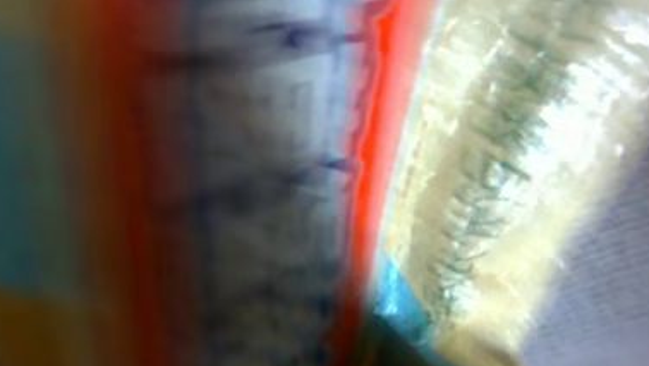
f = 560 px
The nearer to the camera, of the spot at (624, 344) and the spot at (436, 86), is the spot at (436, 86).
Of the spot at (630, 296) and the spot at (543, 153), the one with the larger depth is the spot at (630, 296).
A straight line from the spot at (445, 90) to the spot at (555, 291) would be 2.6 inches long.
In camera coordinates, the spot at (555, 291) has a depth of 5.6 inches.
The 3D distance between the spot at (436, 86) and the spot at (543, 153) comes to 1.1 inches.
